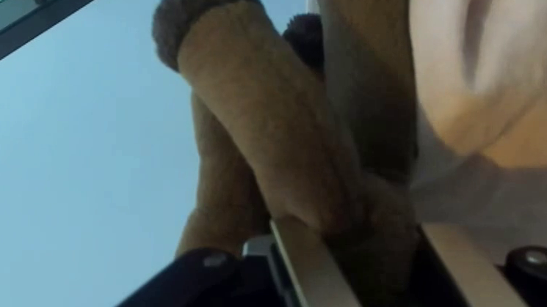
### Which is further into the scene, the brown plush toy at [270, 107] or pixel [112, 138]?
Pixel [112, 138]

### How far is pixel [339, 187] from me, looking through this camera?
127 mm

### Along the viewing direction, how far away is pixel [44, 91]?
1179 mm

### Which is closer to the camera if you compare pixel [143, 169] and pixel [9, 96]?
Pixel [143, 169]

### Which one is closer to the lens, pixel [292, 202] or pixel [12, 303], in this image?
Pixel [292, 202]

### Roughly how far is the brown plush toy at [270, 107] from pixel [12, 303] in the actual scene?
845 mm

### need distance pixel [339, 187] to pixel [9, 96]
1223 mm

